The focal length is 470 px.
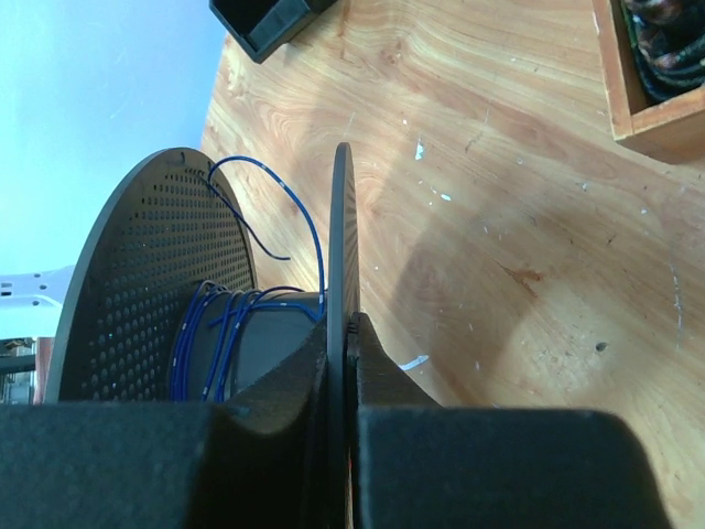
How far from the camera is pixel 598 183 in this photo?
20.8cm

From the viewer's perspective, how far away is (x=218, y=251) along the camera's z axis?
0.21 m

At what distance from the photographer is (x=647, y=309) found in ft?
0.62

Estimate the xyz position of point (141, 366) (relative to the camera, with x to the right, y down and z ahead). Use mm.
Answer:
(-70, 34, 158)

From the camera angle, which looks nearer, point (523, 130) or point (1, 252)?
point (523, 130)

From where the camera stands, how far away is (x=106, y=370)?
0.467 feet

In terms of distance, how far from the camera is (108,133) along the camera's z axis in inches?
27.98

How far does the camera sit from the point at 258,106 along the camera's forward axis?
54.4cm

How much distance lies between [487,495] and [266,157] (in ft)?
1.68

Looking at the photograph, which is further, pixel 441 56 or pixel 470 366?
pixel 441 56

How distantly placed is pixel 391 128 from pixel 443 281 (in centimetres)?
12.1

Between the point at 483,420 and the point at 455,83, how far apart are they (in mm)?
284

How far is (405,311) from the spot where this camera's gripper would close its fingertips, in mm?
166

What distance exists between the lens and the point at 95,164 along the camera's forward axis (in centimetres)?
72.7

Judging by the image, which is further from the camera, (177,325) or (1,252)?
(1,252)

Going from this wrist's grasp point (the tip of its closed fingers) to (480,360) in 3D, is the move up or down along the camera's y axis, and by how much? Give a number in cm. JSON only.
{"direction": "down", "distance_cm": 3.4}

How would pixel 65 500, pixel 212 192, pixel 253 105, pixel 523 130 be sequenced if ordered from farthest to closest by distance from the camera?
1. pixel 253 105
2. pixel 523 130
3. pixel 212 192
4. pixel 65 500

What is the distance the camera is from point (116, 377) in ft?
0.48

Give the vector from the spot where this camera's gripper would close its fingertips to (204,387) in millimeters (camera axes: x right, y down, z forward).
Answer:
(-52, 26, 23)

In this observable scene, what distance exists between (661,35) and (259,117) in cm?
45.1

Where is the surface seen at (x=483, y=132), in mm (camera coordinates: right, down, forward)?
(74, -74, 264)

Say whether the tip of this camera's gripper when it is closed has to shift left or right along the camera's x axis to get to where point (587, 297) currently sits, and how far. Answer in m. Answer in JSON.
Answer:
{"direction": "right", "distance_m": 0.107}

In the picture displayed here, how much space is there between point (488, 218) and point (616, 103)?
0.11m

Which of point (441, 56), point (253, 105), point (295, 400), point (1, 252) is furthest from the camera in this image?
point (1, 252)

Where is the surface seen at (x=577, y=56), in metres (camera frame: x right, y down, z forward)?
(0.107, -0.098, 0.219)

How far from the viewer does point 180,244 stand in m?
0.18

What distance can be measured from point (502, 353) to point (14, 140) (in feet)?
2.37
